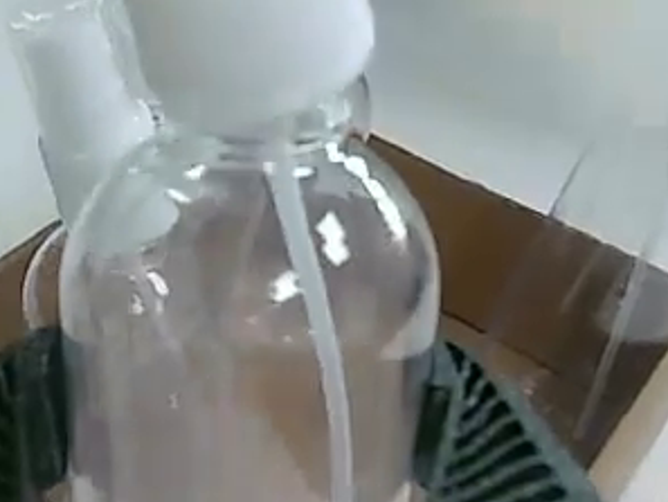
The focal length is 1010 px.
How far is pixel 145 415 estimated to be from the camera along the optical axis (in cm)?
11.5

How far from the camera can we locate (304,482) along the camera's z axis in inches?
4.74

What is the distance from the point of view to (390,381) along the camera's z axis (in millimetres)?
119

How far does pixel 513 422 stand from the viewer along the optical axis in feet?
0.370

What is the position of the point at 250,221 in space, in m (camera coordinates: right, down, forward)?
(-0.009, -0.003, 0.107)

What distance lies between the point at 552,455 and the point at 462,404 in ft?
0.046

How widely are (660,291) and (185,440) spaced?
18.9 cm

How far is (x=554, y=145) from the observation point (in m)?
0.441

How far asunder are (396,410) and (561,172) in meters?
0.321

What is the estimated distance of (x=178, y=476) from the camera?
119 millimetres

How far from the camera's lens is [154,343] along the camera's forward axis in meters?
0.110

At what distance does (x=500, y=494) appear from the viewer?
102mm

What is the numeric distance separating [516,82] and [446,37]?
0.156 feet

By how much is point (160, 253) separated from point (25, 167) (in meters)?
0.305

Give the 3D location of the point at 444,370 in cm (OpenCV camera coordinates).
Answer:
(1.3, 1.4, 12.6)

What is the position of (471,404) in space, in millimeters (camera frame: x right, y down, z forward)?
(15, 17, 118)

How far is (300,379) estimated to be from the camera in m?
0.113
